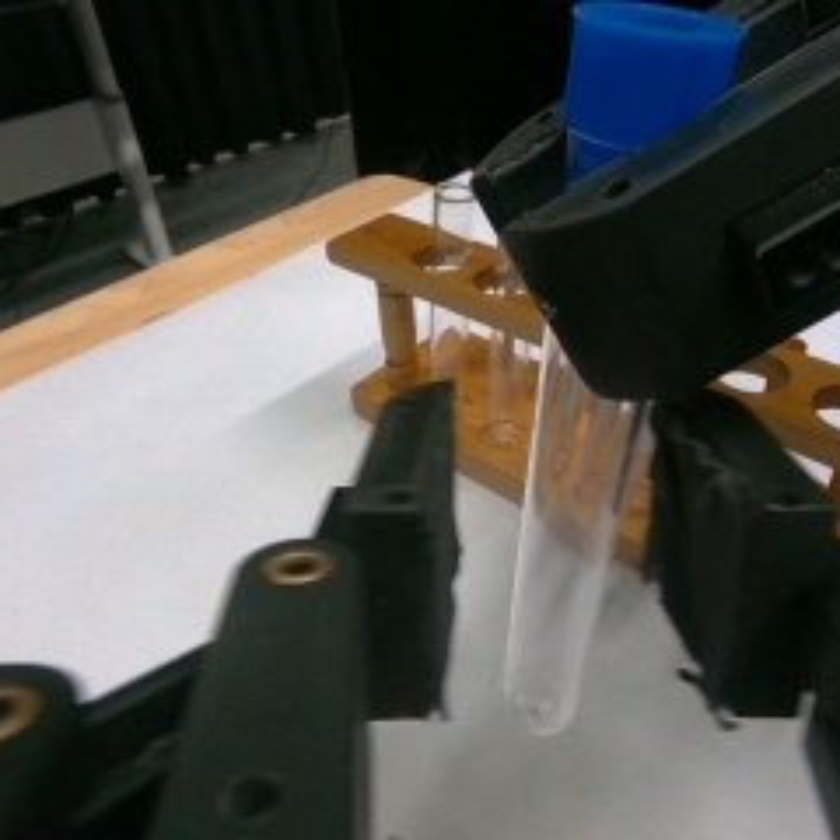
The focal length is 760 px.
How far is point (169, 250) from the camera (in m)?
1.746
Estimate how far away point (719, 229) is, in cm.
7.2
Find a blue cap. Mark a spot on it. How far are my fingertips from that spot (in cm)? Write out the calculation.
Where the fingertips would meet: pixel (551, 471), depth ≈ 11.4 cm
Blue cap: pixel (652, 54), depth ≈ 7.0 cm
Forward = object depth - fingertip depth = 7.0 - 11.4 = -4.4 cm
Right of the fingertips ≈ 0.6 cm
Down from the fingertips ≈ -4.2 cm
Straight-line distance = √(forward² + right² + down²) = √((-4.4)² + 0.6² + (-4.2)²) = 6.1 cm
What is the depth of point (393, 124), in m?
1.405
